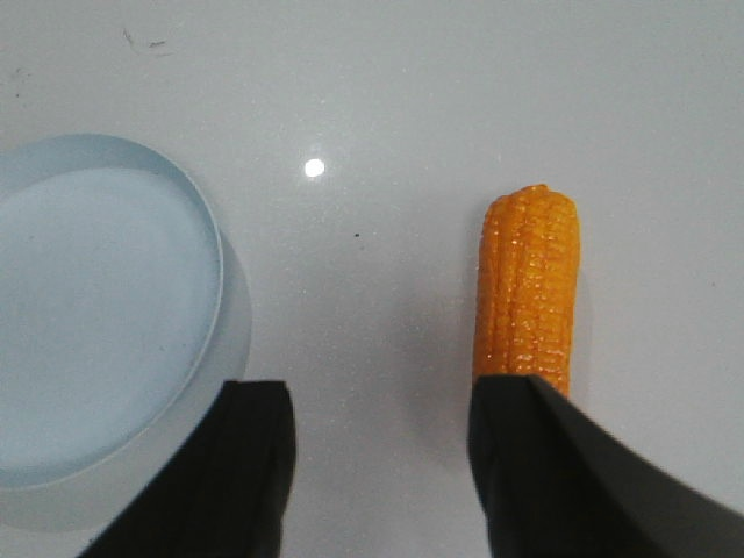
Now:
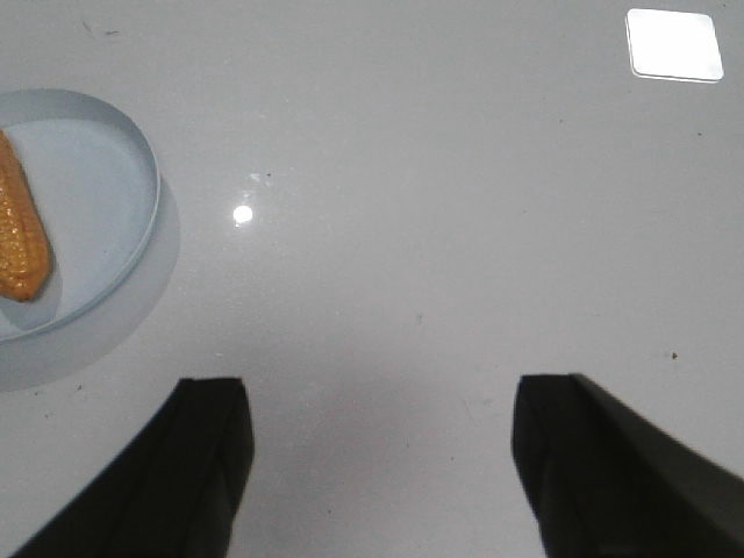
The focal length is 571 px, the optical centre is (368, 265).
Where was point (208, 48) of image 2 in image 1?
[274, 59]
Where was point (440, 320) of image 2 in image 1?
hidden
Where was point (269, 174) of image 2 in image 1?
[357, 235]
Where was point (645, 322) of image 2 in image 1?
out of view
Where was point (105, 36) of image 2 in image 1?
[149, 51]
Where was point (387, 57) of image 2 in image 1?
[506, 58]
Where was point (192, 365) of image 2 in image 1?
hidden
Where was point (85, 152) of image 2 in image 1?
[133, 211]
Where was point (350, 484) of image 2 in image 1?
out of view
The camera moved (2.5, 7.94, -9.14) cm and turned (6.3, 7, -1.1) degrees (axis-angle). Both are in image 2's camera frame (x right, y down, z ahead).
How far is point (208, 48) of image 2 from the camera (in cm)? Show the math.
Same point in image 1: (274, 59)
Lens distortion: small
Without the rotation = (274, 59) rotated by (-6.3, -7, 1.1) degrees = (208, 121)
Parallax in y = 121 − 48 = 73 px
Pixels from centre = 121 − 265 = -144 px
Depth = (focal length × move down − pixels from centre × move ahead) / parallax = (571 × 7.94 − (-144) × (-9.14)) / 73 = (4533.74 − 1316.16) / 73 = 3217.58 / 73 = 44.1 cm
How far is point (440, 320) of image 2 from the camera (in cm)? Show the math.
Same point in image 1: hidden, so can't triangulate
Depth by eye ≈ 34.7 cm
